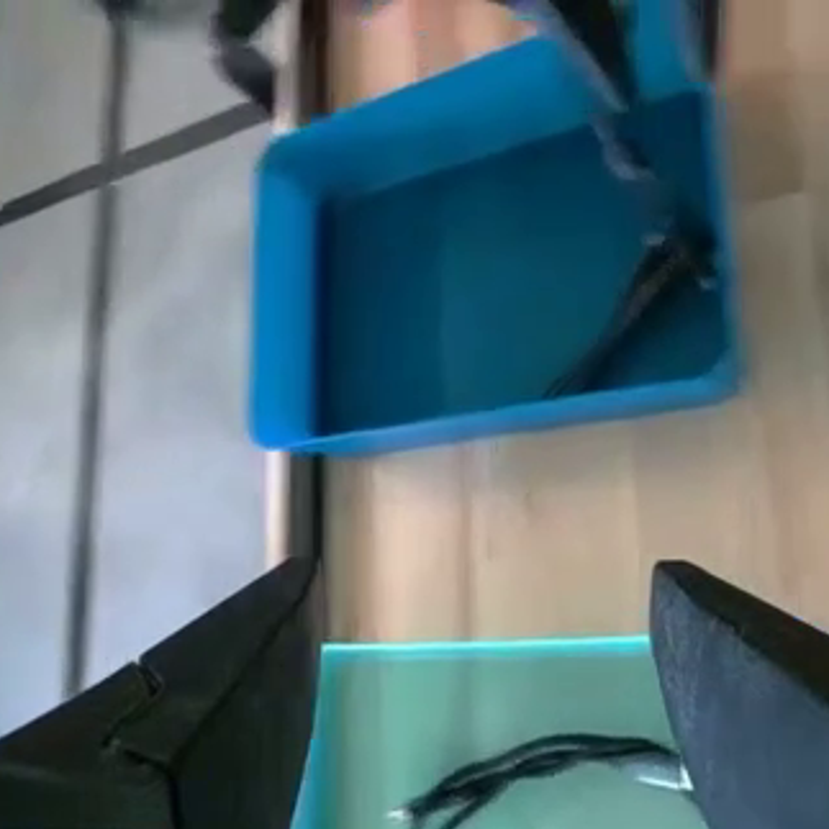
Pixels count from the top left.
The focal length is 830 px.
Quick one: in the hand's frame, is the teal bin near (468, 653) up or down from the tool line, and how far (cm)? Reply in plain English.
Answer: In gripper coordinates, the vertical correction needed to align with the teal bin near (468, 653) is 18.3 cm down.
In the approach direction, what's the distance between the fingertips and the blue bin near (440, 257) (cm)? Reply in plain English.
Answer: Counting only the direction the gripper points, the blue bin near (440, 257) is ahead of the jaw tips by 40.5 cm.
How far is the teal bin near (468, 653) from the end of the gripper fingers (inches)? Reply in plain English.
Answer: Right now, the teal bin near (468, 653) is 13.2 in from the gripper tips.
